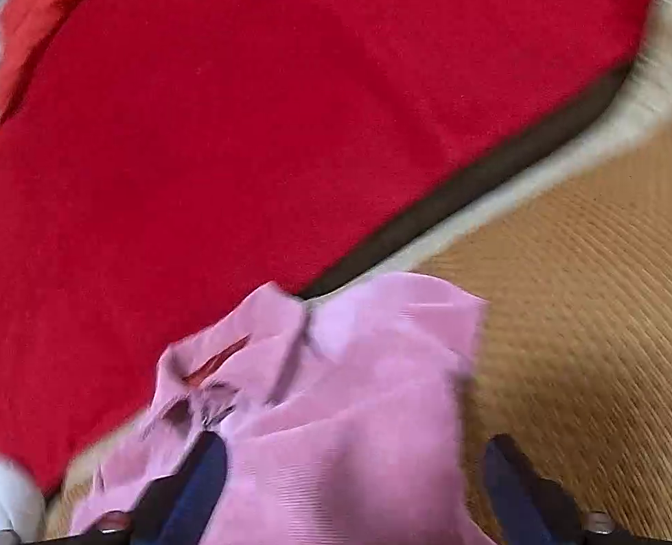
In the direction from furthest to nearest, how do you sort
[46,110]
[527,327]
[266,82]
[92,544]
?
[46,110]
[266,82]
[527,327]
[92,544]

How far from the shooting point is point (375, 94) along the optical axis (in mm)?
357

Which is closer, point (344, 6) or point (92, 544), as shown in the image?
point (92, 544)

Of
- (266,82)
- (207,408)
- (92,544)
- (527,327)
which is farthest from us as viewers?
(266,82)

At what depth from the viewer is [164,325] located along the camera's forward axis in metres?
0.439

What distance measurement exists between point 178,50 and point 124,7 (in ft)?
0.434

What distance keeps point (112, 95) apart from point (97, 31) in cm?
11.4

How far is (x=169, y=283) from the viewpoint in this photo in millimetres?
433

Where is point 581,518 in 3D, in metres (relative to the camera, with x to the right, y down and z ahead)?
(0.053, 0.051, 0.067)

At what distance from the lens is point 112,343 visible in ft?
1.521

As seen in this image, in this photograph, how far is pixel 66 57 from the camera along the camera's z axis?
1.464 ft

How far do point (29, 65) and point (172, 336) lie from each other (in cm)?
50.5

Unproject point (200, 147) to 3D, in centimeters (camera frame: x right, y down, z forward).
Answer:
(-14.0, -13.2, 40.9)

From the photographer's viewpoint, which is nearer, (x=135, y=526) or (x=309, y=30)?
(x=135, y=526)

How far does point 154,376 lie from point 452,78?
1.461 feet

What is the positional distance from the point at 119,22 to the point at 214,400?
475mm

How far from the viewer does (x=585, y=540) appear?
2.36 inches

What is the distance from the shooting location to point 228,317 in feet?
1.329

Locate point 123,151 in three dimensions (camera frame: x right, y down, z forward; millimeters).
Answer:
(-248, -147, 436)

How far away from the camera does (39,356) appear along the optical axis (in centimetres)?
50.2

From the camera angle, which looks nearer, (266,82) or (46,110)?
(266,82)

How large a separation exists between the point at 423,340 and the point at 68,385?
508mm

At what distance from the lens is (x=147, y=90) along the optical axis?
41.9cm
